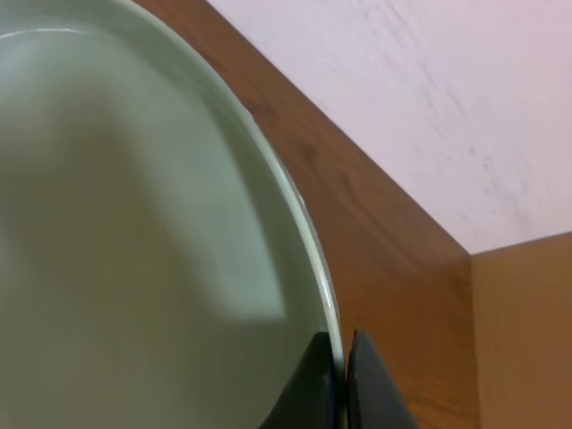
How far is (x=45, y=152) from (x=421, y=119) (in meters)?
0.511

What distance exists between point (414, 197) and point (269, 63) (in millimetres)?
327

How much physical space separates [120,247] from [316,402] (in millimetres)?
89

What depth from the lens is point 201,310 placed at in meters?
0.127

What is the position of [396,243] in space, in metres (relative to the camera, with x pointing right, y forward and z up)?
(0.162, 0.632, -0.043)

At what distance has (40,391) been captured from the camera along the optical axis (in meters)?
0.151

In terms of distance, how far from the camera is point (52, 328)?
0.148m

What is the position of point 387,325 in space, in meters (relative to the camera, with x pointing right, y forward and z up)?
(0.130, 0.557, -0.142)

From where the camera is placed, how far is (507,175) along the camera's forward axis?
63.4 centimetres

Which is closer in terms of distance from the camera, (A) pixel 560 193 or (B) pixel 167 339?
(B) pixel 167 339

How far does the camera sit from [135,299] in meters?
0.136

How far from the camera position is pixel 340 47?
1.621ft

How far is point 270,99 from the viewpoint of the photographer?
514 millimetres

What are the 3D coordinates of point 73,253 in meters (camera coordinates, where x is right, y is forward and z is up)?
(-0.063, 0.141, -0.012)

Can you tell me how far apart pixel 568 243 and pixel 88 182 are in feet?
2.569

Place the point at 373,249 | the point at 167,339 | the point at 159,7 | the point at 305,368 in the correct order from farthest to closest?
1. the point at 373,249
2. the point at 159,7
3. the point at 167,339
4. the point at 305,368

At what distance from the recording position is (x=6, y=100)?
134 mm

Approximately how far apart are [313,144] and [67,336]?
1.422 feet

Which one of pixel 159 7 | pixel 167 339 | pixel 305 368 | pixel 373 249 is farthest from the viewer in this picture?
pixel 373 249

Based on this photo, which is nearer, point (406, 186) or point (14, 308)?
point (14, 308)

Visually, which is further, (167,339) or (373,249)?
(373,249)

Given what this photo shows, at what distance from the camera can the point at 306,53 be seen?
0.510 m

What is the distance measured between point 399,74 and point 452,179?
0.221 meters
